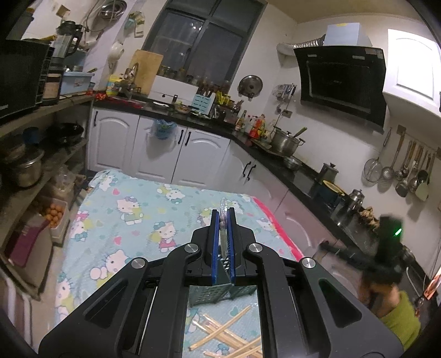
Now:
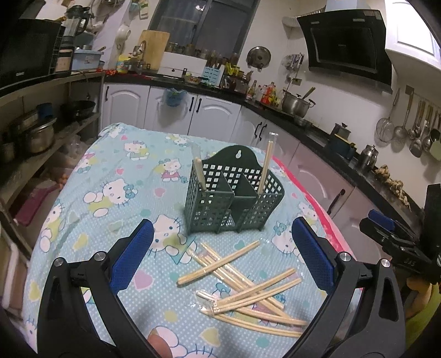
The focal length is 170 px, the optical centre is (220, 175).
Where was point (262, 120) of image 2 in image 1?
[251, 160]
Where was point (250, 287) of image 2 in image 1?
[244, 345]
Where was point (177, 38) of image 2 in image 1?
[170, 61]
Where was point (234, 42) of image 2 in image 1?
[227, 69]
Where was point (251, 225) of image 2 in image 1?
[243, 293]
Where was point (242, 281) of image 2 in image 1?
[238, 341]
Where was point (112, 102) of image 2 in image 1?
[100, 128]
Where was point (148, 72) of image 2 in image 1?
[139, 96]
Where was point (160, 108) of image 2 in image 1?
[149, 139]
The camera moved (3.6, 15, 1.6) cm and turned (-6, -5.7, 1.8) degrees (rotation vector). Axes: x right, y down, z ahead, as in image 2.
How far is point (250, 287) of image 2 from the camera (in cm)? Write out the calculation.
Same point in image 1: (244, 345)
Lens distortion: too large to triangulate
Estimated depth ≈ 23.7 cm
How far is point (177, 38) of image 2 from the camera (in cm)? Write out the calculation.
Same point in image 1: (170, 61)
Lens distortion: too large to triangulate
Estimated depth ≈ 145.3 cm
